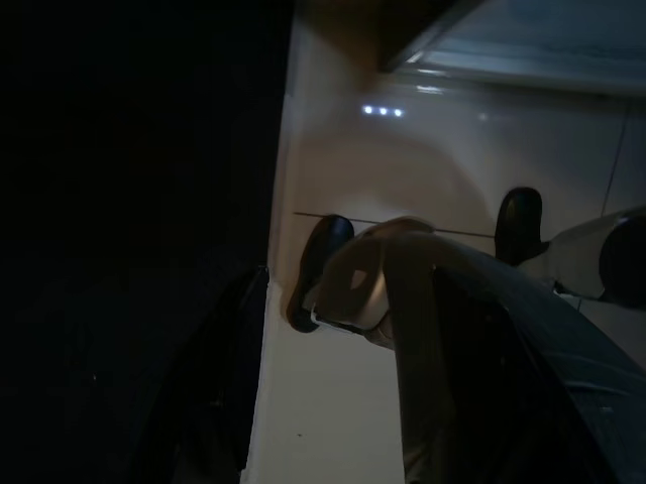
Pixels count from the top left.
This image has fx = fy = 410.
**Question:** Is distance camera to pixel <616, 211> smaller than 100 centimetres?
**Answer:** yes

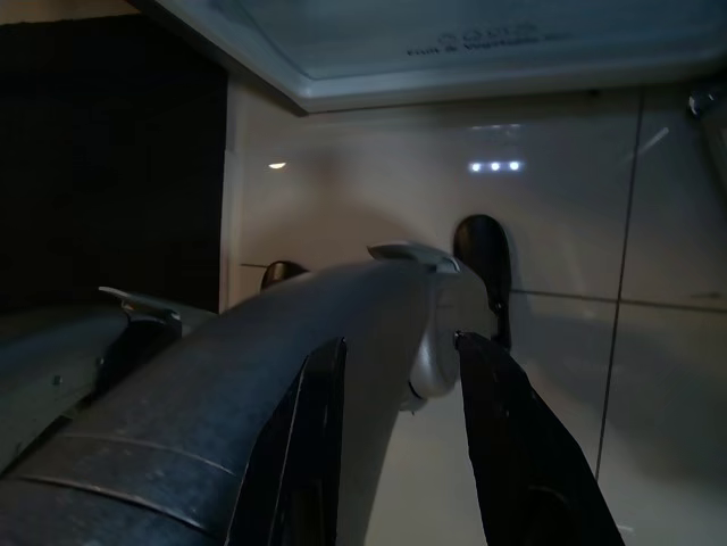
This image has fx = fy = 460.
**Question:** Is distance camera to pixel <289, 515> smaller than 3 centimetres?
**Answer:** no

